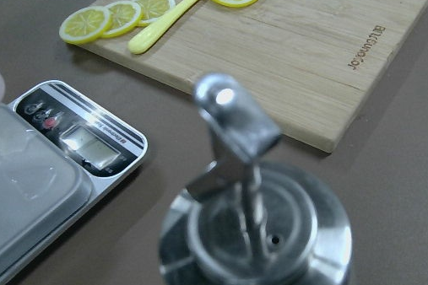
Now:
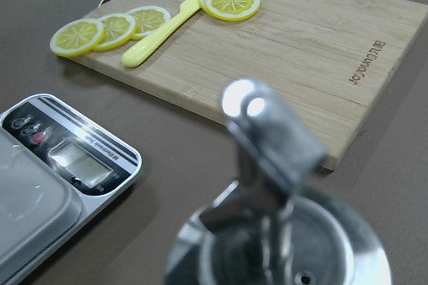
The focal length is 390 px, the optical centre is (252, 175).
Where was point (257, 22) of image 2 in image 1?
[259, 8]
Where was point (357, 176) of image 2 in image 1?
[353, 159]
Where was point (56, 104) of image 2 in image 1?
[67, 91]
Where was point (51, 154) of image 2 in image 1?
[62, 138]
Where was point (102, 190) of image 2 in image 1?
[111, 171]
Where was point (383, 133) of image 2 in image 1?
[380, 117]
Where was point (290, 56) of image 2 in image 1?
[291, 41]
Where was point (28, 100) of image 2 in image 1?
[40, 87]
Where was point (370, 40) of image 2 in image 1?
[370, 25]
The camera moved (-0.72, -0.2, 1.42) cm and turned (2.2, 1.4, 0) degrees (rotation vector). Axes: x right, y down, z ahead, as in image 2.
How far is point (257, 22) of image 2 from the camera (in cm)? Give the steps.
Match in image 1: (259, 8)
Lens distortion: small
Corrected for the turn = (259, 8) rotated by (-2.2, -1.4, 0) degrees = (249, 25)
Parallax in x = 249 − 257 = -8 px, too small to triangulate
Depth ≈ 40.7 cm
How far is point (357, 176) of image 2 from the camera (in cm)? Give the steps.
Match in image 1: (353, 159)
Lens distortion: small
Corrected for the turn = (353, 159) rotated by (-2.2, -1.4, 0) degrees = (343, 174)
Parallax in x = 343 − 357 = -14 px
Pixels from centre = 343 − 252 = 91 px
Depth = (focal length × move right − pixels from centre × move ahead) ÷ parallax = (390 × (-0.72) − 91 × 1.42) ÷ (-14) = (-280.8 − 129.22) ÷ (-14) = -410.02 ÷ (-14) = 29.3 cm
